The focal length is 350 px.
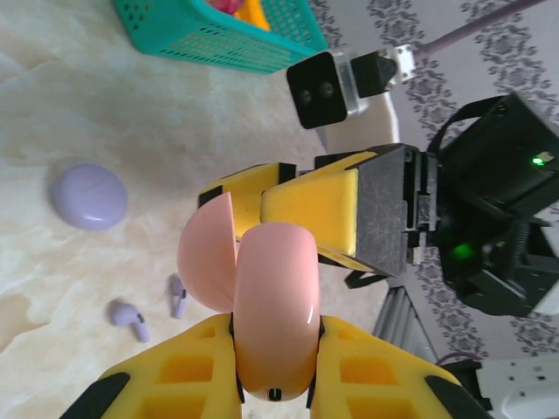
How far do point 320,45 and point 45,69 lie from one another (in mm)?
417

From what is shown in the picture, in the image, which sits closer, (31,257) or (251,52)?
(31,257)

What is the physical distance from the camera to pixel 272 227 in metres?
0.084

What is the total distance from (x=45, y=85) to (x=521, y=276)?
379 millimetres

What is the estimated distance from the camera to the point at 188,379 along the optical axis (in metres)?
0.071

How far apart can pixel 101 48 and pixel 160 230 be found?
7.13 inches

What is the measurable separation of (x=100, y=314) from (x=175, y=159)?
0.544ft

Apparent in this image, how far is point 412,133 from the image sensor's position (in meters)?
0.677

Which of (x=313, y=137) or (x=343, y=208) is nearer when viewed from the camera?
(x=343, y=208)

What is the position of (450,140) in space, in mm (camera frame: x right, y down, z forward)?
(334, -137, 646)

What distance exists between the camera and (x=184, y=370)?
71 millimetres

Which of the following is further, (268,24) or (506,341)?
(506,341)

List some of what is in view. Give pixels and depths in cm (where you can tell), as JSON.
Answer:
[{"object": "lilac case", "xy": [87, 196], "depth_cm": 23.4}, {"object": "lid", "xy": [207, 253]}]

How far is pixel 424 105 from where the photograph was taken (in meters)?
0.655

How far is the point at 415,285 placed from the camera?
75.3cm

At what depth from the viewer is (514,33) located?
566mm

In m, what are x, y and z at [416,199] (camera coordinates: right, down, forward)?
(0.071, -0.006, 0.171)

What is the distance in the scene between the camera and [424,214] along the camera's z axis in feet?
0.576
